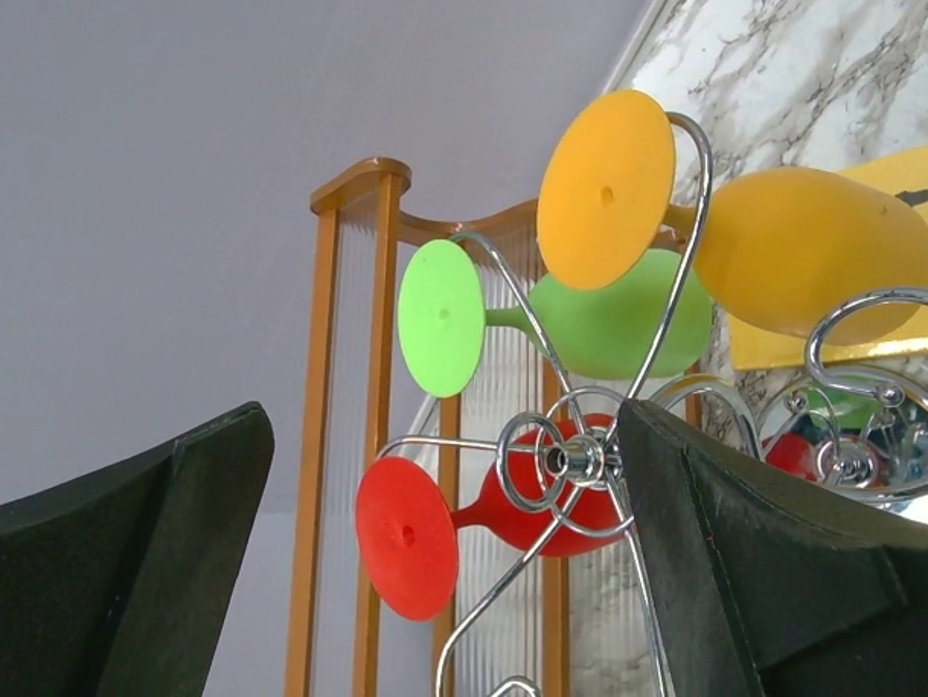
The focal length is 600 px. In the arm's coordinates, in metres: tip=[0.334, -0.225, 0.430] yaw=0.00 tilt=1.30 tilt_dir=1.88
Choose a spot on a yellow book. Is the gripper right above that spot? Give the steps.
Yellow book: at (919, 174)
Going straight down, the gripper lands at: (884, 472)
Offset right in the image ~ 0.058 m
Offset up in the image ~ 0.204 m
Image right, in the arm's axes = (cos(yaw), sin(yaw)) = (cos(0.00), sin(0.00)) = (1.000, 0.000)
Image up, in the arm's axes = (-sin(yaw), cos(yaw)) = (0.000, 1.000)
Move = offset right * image right + offset up * image up = 0.058 * (1.000, 0.000) + 0.204 * (0.000, 1.000) = (0.058, 0.204) m
Target = tip + move = (0.334, -0.225) + (0.058, 0.204) = (0.392, -0.021) m
Distance to move = sqrt(0.058**2 + 0.204**2) = 0.212 m
Lined up (within 0.02 m)? 0.212 >= 0.02, so no
